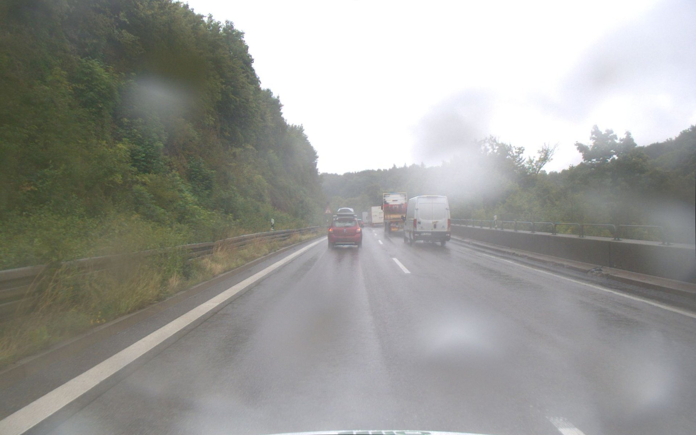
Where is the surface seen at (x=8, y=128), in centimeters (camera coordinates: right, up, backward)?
(-789, 187, -1336)

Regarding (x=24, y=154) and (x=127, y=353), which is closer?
(x=127, y=353)

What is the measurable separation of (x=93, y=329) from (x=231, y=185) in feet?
111

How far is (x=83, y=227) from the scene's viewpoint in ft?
46.8

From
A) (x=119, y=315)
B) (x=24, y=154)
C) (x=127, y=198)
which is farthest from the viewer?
(x=127, y=198)

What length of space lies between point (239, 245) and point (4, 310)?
11905 mm

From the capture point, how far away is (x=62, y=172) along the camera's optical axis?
15029 millimetres

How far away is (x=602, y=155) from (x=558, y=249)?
19043mm

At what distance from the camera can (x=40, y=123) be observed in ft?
47.7

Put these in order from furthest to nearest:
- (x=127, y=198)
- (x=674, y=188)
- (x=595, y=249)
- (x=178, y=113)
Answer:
(x=674, y=188) > (x=178, y=113) > (x=127, y=198) > (x=595, y=249)

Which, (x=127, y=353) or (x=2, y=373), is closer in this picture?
(x=2, y=373)

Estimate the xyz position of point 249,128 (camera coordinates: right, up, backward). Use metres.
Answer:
(-10.08, 7.90, -56.45)

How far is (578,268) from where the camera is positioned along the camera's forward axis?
16.6m

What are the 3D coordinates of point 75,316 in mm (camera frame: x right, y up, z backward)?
(-3452, -1211, -7255)

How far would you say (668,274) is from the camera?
42.7ft

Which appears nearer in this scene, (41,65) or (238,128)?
(41,65)

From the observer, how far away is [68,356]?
6.35m

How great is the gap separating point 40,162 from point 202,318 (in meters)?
8.69

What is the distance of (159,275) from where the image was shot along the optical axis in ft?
33.8

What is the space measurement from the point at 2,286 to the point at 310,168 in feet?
240

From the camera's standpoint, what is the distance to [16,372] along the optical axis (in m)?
5.42

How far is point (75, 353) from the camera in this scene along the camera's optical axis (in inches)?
255

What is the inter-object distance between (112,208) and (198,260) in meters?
5.87
